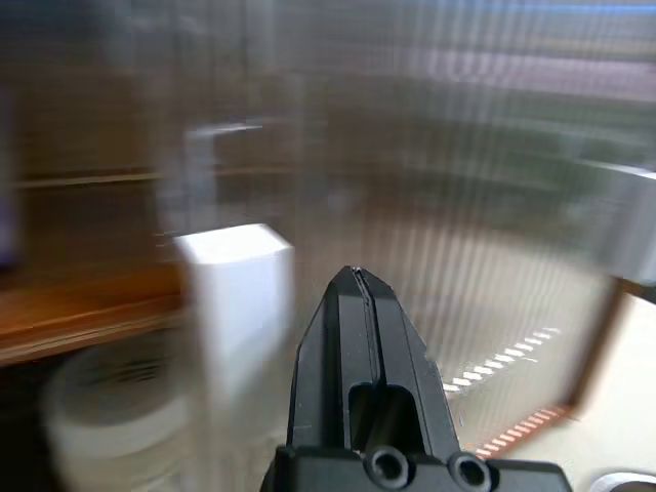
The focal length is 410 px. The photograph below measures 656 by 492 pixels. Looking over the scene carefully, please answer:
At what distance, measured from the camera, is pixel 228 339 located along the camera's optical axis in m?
0.09

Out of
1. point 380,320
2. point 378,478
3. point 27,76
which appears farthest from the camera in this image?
point 27,76

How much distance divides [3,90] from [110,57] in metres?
0.04

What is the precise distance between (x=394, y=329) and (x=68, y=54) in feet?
0.41

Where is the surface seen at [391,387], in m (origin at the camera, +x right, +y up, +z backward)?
(0.011, -0.024, -0.068)

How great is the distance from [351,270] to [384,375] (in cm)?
3.8

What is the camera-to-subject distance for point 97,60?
0.12 metres

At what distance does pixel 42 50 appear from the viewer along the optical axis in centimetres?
11.8

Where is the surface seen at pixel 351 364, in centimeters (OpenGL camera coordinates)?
(0.4, -2.0, -7.0)

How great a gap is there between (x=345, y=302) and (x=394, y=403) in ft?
0.08

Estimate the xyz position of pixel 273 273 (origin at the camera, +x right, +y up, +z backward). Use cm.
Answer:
(-1.2, -0.6, -8.7)

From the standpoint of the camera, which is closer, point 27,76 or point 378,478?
point 378,478

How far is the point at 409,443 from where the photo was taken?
0.07 metres

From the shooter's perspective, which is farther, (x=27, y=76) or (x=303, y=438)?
(x=27, y=76)

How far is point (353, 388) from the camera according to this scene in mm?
67

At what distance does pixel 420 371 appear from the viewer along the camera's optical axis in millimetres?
73

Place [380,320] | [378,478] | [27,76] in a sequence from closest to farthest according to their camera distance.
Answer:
[378,478], [380,320], [27,76]

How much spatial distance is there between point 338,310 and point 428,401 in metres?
0.03

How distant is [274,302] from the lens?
0.09m

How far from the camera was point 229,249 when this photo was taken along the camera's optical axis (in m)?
0.09

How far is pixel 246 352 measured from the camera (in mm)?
87

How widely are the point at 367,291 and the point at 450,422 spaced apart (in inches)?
1.32
